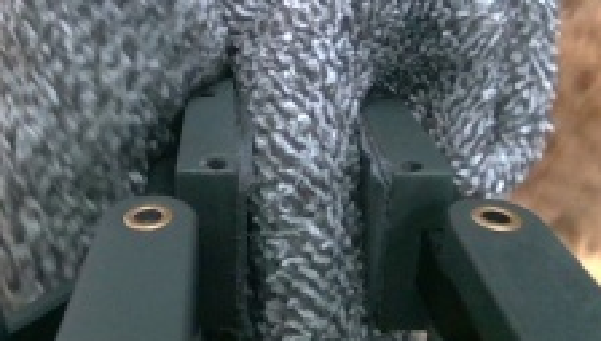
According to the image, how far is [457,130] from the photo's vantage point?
0.10 metres

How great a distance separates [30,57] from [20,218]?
24 millimetres

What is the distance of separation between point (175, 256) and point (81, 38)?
1.46 inches

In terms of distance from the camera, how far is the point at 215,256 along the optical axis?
8.0cm

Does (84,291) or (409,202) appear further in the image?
(409,202)

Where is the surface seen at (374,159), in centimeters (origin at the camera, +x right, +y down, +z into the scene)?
(1.0, -0.2, 8.5)

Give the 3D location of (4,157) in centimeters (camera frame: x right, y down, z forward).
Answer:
(-4.4, -0.2, 8.2)

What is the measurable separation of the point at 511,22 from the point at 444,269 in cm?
4.8

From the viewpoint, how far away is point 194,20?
0.298ft

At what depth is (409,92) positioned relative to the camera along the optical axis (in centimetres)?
10.2

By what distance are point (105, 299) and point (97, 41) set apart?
4.1 centimetres

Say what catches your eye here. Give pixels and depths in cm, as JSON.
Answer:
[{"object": "grey knitted garment", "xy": [328, 20], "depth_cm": 8.9}]

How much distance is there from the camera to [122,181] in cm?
8.8

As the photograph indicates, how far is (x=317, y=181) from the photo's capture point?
8.6cm

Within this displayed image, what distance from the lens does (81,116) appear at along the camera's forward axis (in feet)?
0.27

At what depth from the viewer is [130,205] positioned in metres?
0.07

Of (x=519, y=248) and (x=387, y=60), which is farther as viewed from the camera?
(x=387, y=60)
